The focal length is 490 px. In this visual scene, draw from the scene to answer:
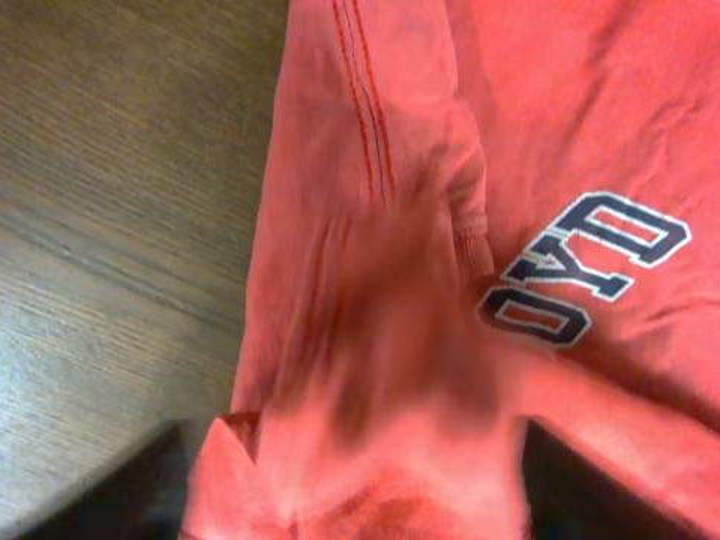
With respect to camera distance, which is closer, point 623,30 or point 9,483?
point 623,30

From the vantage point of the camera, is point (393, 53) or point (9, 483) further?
point (9, 483)

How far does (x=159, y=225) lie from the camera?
0.177 meters

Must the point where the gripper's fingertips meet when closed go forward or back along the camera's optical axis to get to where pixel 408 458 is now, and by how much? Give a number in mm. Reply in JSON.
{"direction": "forward", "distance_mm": 61}

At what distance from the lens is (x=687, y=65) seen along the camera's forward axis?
16.8 cm

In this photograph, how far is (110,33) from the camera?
6.39 inches

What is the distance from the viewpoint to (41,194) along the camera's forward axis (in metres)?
0.173

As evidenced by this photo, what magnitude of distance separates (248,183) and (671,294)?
165 mm

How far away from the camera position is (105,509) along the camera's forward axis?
6.5 cm

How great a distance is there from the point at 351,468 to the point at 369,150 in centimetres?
10.7

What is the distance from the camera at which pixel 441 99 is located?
0.554 feet

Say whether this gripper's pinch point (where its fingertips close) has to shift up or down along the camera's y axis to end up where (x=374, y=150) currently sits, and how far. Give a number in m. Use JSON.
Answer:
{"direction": "up", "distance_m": 0.076}

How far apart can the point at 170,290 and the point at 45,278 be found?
46mm

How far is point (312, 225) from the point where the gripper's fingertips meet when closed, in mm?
95

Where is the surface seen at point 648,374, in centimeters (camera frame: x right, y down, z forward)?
(11.5, 4.2, 19.3)

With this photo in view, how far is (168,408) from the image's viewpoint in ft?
0.631

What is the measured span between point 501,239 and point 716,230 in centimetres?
8.1

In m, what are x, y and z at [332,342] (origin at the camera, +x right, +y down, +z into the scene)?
(-0.010, 0.025, 0.169)

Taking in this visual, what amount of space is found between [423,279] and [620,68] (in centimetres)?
10.0

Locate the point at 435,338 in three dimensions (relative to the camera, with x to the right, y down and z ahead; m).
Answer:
(0.025, 0.023, 0.162)

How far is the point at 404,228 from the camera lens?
0.572 ft

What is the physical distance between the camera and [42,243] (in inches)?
6.97

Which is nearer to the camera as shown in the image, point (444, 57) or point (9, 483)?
point (444, 57)

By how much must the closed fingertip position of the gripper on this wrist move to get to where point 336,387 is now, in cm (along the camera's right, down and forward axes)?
(-0.7, 0.5, 6.8)
